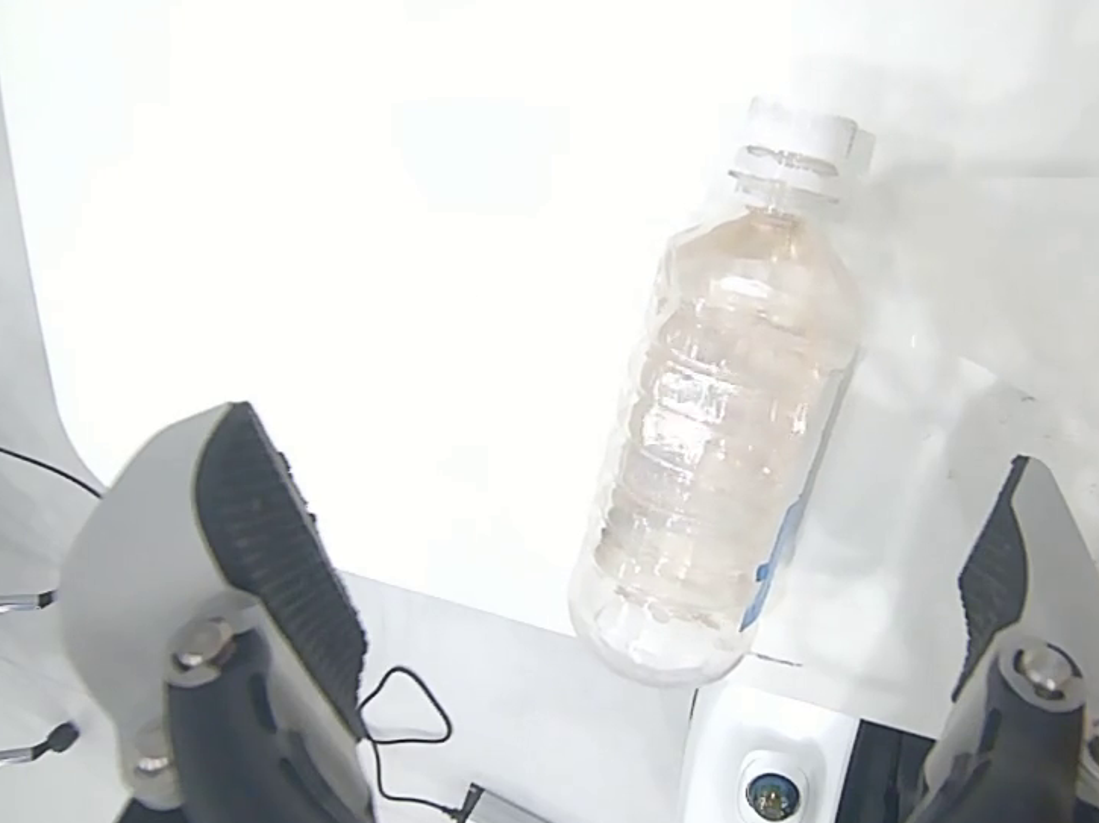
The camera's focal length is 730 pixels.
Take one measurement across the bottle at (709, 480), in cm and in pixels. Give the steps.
True size ≈ 17.4 cm
Edge pixels: (654, 682), (812, 114)
Size in the image = sqrt((812 - 654)^2 + (682 - 114)^2) = 590 px
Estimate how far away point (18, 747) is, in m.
1.589
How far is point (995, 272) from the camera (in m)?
0.223
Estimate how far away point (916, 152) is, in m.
0.217
